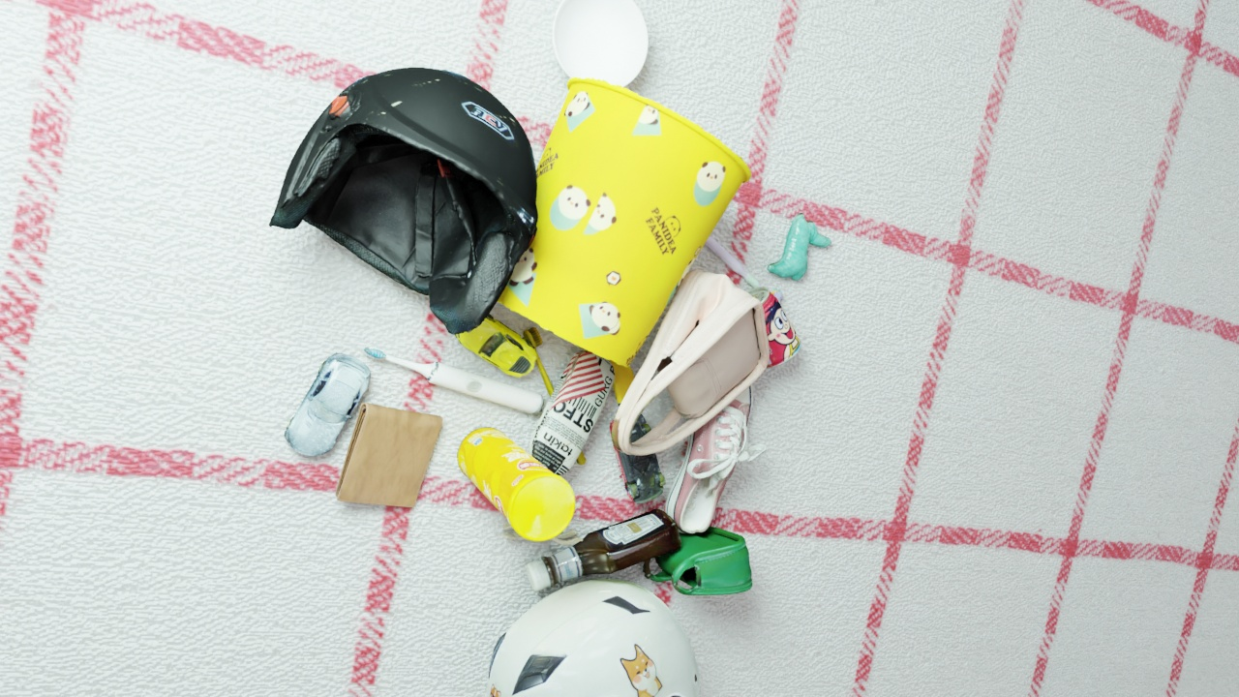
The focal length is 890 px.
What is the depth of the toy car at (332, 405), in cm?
98.1
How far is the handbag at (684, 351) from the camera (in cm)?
107.6
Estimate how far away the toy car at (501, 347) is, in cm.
104.7
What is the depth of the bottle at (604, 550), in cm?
112.8
